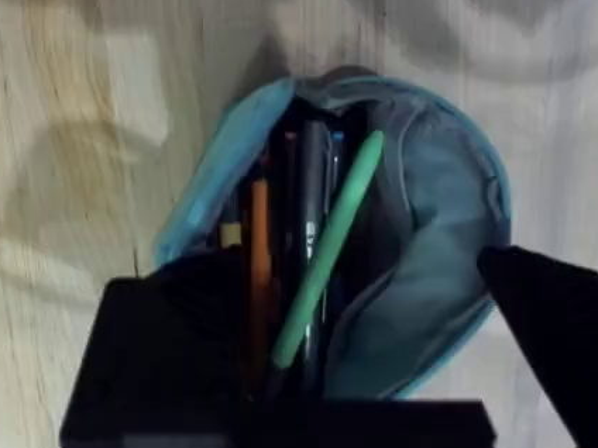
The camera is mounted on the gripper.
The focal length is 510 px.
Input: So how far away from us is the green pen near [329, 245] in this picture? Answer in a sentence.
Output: It's roughly 23.1 centimeters from the lens.
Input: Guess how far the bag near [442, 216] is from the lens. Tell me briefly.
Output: Roughly 21.9 centimeters.
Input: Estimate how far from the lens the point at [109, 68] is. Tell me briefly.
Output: Somewhere near 23.4 centimeters.
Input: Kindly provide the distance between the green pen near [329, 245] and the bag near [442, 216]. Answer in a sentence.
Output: It's about 4.9 centimeters.
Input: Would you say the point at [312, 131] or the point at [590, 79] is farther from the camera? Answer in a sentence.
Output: The point at [590, 79] is the farther one.
